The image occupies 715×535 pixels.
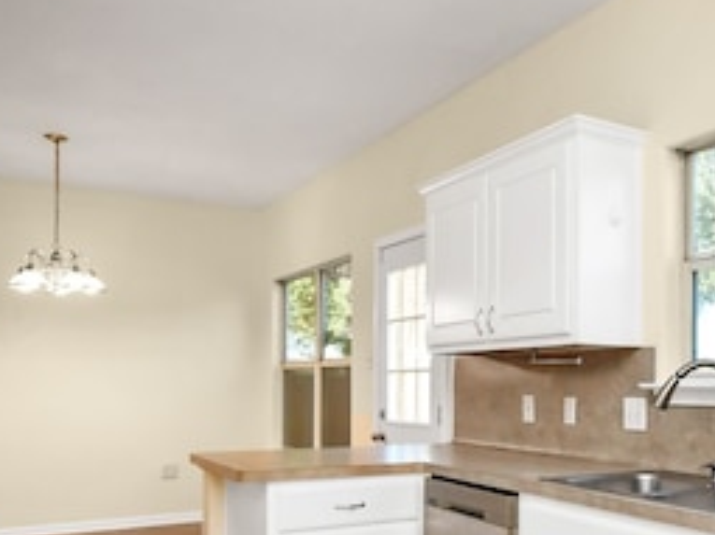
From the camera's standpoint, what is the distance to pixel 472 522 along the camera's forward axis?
2710 mm

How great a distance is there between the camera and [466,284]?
3437 mm

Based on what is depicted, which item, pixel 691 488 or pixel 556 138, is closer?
pixel 691 488

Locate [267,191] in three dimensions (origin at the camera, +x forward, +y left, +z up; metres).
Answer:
(6.86, 0.62, 0.54)

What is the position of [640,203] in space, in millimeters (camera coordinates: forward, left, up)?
(2936, -1017, 236)

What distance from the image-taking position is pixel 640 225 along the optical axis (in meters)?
2.92

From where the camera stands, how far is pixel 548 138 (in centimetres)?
297

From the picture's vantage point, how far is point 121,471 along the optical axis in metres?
6.86

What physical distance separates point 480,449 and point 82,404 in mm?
4099

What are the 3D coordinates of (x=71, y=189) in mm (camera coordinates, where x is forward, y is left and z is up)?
(7017, 2030, 528)

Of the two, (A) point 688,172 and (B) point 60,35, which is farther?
(B) point 60,35

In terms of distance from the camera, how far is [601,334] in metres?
2.81

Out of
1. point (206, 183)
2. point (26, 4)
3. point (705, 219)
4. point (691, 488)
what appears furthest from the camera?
point (206, 183)

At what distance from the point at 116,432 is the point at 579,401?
4.64 meters

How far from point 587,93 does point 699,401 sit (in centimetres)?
139

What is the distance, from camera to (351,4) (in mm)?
3520

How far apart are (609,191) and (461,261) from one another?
788mm

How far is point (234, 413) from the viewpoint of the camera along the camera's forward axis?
730 cm

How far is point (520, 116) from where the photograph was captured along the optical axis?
3.83 metres

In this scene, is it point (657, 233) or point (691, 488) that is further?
point (657, 233)

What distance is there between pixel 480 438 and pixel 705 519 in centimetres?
221

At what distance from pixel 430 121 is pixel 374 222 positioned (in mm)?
839

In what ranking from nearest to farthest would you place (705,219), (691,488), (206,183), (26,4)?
(691,488) < (705,219) < (26,4) < (206,183)
